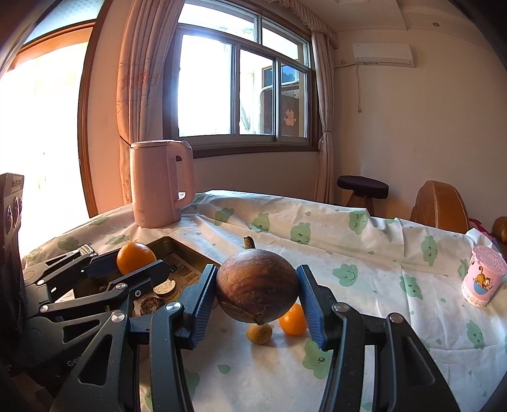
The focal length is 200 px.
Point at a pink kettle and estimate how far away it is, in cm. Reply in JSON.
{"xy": [157, 199], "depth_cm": 43.3}
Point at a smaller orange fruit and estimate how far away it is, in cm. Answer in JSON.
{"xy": [134, 255], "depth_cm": 13.0}
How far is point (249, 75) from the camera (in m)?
1.404
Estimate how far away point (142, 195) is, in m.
0.420
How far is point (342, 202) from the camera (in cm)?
232.9
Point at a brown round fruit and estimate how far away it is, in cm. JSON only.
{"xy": [257, 285], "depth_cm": 9.0}
